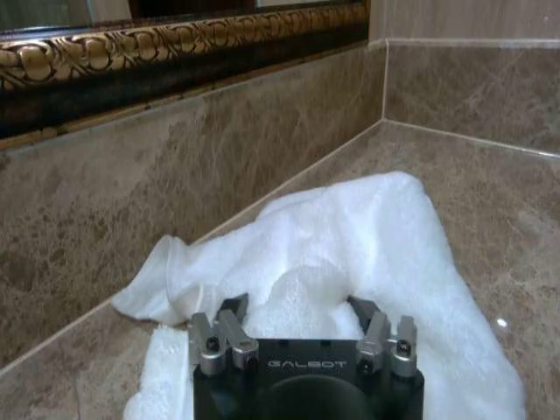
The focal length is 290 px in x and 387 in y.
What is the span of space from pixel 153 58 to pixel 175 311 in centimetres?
16.4

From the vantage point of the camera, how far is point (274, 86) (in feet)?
1.16

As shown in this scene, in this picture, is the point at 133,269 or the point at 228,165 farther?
the point at 228,165

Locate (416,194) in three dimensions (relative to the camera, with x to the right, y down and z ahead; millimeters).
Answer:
(105, -11, 221)

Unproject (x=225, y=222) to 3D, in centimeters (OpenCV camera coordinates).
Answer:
(-6.8, 0.7, 34.3)

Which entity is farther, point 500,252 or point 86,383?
point 500,252

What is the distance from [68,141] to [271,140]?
21.5 cm

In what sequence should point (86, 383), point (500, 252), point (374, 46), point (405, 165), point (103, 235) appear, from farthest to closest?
point (374, 46), point (405, 165), point (500, 252), point (103, 235), point (86, 383)

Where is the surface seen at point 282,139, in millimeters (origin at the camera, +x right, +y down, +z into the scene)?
(0, -75, 384)

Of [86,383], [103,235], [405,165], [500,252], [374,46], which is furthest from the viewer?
[374,46]

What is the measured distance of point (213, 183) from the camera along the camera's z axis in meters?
0.32

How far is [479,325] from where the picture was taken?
0.17m

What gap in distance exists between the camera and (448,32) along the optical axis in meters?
0.48

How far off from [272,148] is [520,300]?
280 millimetres

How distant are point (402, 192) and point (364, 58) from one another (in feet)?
1.08

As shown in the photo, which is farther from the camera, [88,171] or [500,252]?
[500,252]

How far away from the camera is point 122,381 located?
0.686ft

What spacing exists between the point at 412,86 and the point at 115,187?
504mm

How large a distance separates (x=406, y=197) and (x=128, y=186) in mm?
237

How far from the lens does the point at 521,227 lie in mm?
315

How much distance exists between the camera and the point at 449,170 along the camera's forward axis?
0.42 m

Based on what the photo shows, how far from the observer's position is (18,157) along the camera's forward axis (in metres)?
0.20

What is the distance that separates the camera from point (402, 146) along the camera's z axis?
48.6cm
